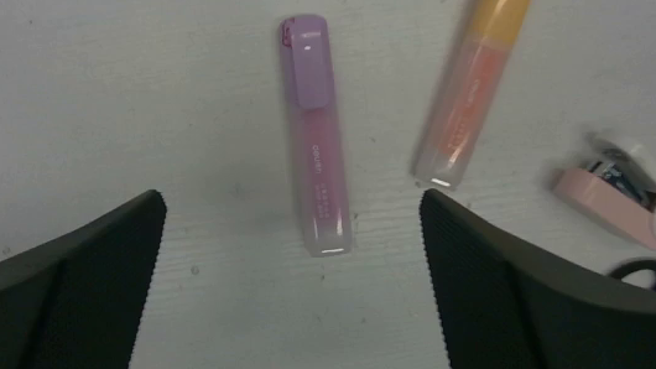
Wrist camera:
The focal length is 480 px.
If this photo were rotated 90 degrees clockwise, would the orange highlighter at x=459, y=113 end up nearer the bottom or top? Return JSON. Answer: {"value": "bottom"}
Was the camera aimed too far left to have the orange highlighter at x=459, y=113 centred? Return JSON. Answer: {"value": "yes"}
